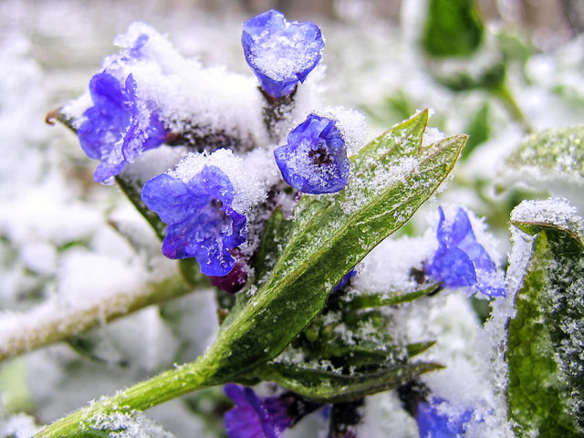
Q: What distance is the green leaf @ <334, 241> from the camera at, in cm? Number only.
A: 11
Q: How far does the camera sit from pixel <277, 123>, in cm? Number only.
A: 12
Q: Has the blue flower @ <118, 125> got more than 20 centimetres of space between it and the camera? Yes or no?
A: no
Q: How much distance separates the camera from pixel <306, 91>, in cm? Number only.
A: 12
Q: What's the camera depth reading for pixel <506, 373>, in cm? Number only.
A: 11
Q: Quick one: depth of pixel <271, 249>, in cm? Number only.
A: 11
